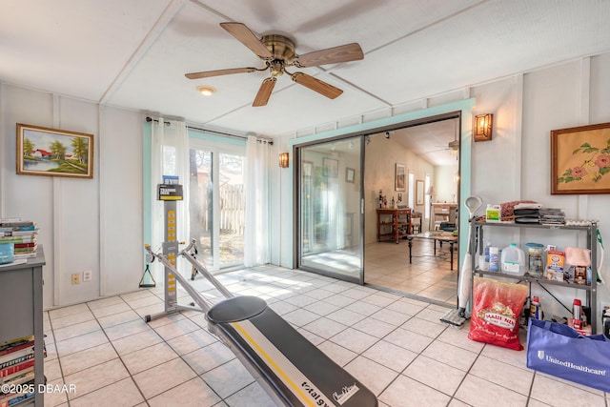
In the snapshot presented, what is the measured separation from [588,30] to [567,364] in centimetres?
232

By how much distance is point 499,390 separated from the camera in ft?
5.81

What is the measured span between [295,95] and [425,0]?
1.70 meters

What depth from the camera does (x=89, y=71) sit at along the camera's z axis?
254cm

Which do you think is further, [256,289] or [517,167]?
[256,289]

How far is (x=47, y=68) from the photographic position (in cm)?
247

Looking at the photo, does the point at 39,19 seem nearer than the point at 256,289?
Yes

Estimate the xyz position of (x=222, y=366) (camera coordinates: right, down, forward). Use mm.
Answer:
(-616, 1218, 2045)

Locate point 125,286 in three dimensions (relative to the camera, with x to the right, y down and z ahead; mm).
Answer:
(-2353, 1086, 3584)

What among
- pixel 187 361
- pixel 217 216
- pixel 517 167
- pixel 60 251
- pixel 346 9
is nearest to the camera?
pixel 346 9

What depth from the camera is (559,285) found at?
2.21m

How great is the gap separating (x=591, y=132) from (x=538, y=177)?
18.9 inches

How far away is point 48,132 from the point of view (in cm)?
301

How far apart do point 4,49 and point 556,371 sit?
4728 mm

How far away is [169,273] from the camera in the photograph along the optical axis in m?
3.01

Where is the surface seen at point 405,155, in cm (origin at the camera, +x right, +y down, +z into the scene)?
(318, -151, 866)

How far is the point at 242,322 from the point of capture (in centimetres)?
187

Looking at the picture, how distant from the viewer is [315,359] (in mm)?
1654

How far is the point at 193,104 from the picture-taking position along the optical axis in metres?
3.39

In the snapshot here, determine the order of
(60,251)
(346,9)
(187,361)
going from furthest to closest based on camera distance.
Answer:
(60,251), (187,361), (346,9)

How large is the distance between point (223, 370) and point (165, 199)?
1803mm

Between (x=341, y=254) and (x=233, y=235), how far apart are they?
192cm

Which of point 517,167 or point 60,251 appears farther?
point 60,251
